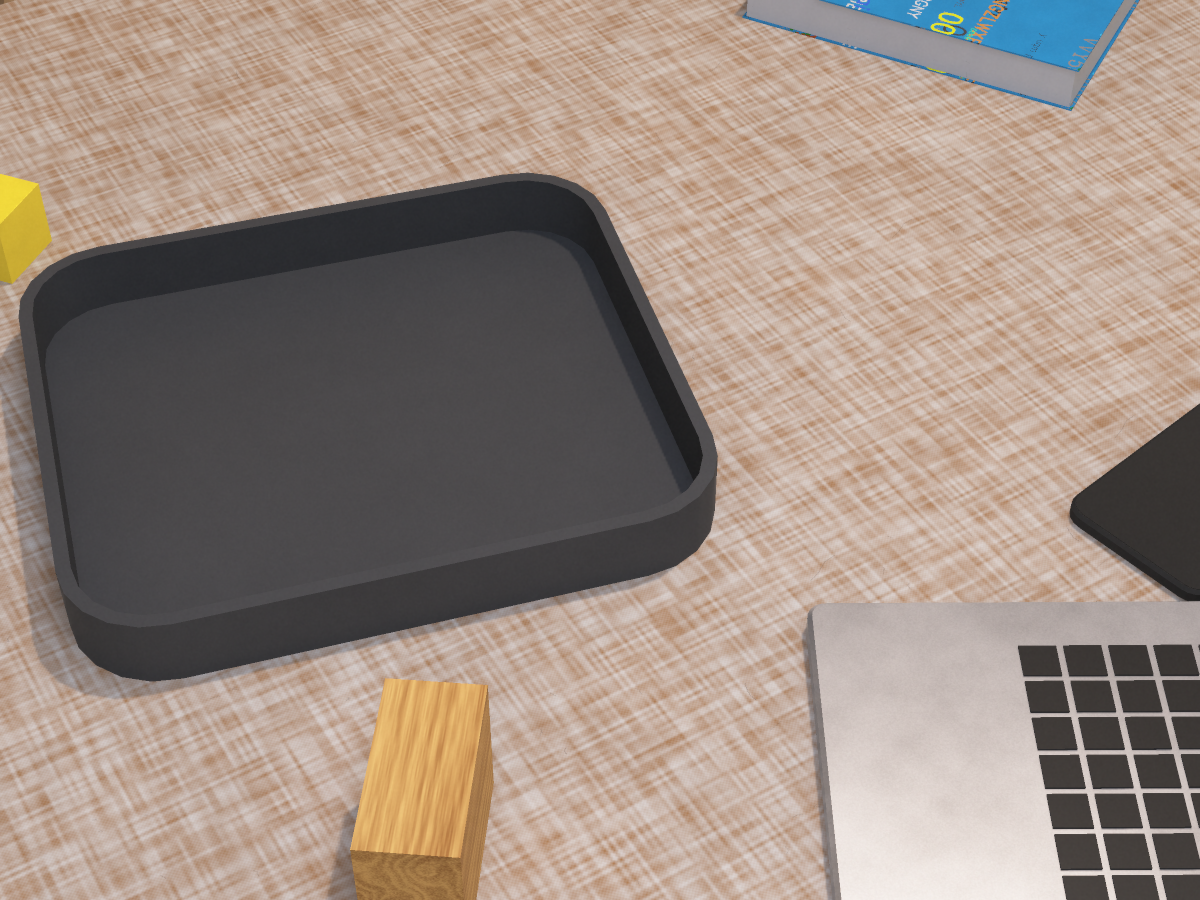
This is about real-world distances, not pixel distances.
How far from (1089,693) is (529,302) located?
1.151 ft

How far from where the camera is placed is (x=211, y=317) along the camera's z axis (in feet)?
3.420

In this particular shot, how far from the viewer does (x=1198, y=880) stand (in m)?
0.795

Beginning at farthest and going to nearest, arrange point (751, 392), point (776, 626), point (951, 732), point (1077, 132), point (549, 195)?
1. point (1077, 132)
2. point (549, 195)
3. point (751, 392)
4. point (776, 626)
5. point (951, 732)

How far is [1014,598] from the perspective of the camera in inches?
35.96

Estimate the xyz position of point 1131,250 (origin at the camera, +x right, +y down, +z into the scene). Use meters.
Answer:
(0.276, -0.104, 1.084)

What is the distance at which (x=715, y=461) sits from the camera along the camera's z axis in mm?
924

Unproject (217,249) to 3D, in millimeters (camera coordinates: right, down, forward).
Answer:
(-192, -100, 1045)

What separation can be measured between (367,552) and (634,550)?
12.0 cm

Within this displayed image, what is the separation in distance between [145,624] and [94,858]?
0.097m

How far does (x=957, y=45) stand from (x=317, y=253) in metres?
0.387

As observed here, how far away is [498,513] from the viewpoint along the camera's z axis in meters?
0.946

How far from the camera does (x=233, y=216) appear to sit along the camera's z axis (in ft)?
3.625

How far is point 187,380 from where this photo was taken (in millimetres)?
1009

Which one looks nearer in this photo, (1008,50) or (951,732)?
(951,732)

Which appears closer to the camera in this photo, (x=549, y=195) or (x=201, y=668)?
(x=201, y=668)

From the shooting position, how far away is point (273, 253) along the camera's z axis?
3.468 feet

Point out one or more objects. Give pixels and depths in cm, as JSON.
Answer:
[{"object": "tray", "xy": [355, 424], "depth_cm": 98.8}]
